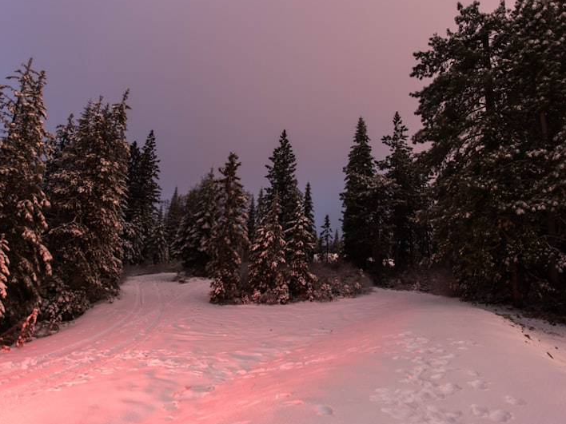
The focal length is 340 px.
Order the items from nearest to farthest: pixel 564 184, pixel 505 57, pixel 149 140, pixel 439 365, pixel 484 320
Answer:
pixel 439 365, pixel 484 320, pixel 564 184, pixel 505 57, pixel 149 140

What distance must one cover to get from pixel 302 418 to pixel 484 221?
1299cm

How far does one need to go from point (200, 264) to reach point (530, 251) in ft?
101

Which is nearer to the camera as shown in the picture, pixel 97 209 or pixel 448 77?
pixel 448 77

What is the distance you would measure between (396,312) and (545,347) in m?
6.76

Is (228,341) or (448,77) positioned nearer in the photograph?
(228,341)

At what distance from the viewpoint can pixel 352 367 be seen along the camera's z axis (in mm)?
6423

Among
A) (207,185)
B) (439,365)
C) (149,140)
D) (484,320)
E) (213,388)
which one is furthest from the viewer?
(149,140)

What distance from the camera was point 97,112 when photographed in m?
22.6

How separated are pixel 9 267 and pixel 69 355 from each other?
5863 millimetres

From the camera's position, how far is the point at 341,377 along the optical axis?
5.89 meters

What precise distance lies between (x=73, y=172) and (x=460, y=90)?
22.0 metres

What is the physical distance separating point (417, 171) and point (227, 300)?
14309mm

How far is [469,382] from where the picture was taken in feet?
16.7

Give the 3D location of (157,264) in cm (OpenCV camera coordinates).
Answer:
(-1667, 703, 4923)

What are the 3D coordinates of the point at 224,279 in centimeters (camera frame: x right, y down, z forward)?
(-368, 441, 2334)

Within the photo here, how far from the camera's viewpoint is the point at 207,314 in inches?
758

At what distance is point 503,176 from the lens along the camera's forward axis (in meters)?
14.0

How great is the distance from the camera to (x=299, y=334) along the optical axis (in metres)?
14.0

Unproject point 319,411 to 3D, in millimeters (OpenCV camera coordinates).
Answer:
(501, 2575, 4526)

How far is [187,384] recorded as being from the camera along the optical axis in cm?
824

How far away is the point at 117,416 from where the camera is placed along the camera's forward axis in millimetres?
6332

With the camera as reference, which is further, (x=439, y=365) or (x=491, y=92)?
(x=491, y=92)
